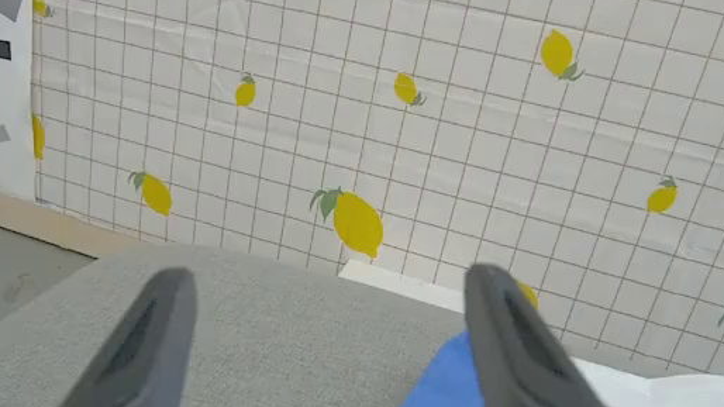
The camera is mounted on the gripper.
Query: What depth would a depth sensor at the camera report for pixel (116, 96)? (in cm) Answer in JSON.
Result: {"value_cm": 111.3}
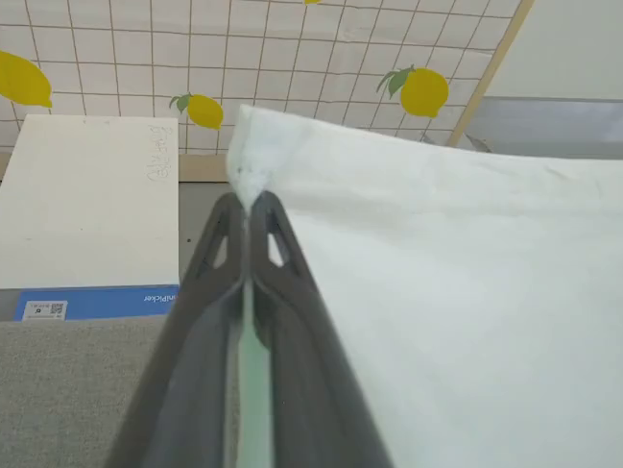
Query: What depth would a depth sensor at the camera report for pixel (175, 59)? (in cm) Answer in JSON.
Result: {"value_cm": 60.9}
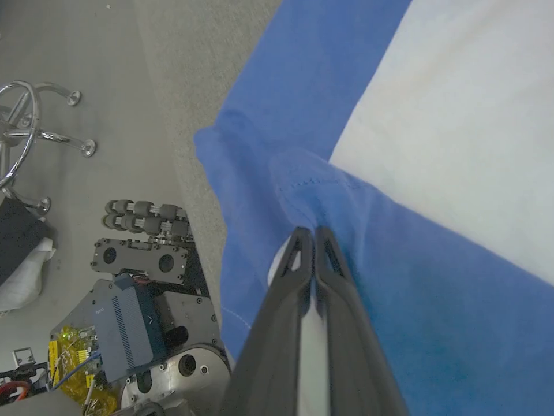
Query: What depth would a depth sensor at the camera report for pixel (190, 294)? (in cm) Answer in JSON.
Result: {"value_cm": 40.4}
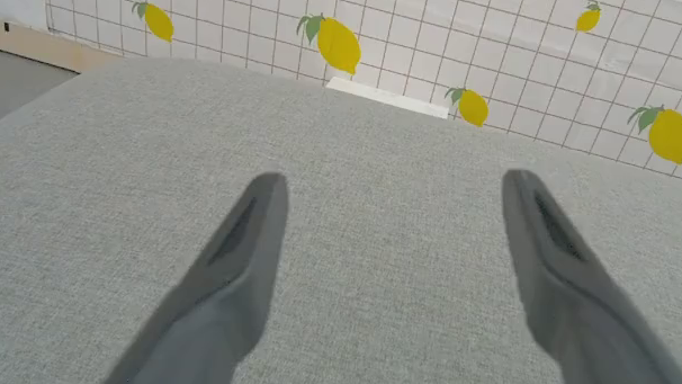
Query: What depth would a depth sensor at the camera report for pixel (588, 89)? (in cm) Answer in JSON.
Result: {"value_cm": 91.3}
